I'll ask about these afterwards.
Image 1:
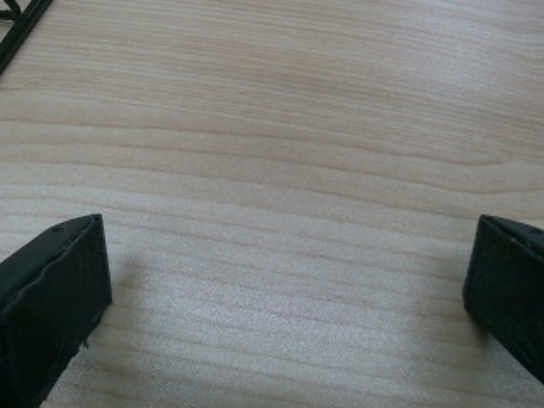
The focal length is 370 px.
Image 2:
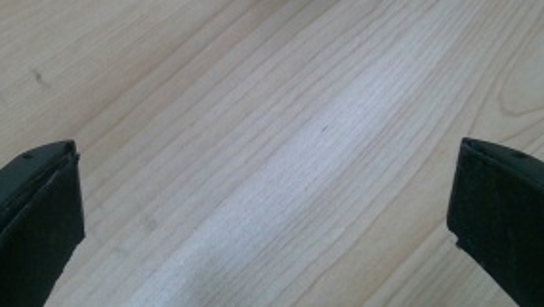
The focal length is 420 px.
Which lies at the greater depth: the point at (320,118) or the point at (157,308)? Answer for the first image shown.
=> the point at (320,118)
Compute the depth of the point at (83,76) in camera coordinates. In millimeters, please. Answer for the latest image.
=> ~198 millimeters
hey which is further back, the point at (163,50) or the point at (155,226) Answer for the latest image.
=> the point at (163,50)
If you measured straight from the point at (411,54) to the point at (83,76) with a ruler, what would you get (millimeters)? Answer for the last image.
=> ~161 millimeters
